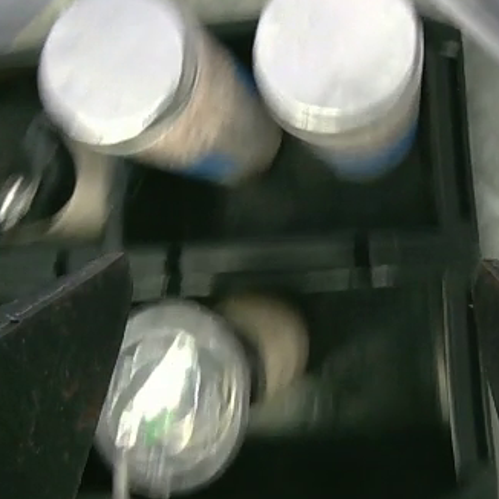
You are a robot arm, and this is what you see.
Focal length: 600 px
State the lateral offset of the grey-lidded shaker at pixel [140, 84] with respect to the gripper tips. Reply in plain English. About 5.9 centimeters left, I think.
How far must the jaws travel forward to reach the level of the grey-lidded shaker at pixel [140, 84]? Reply in plain English. That'd be 8.6 centimeters.
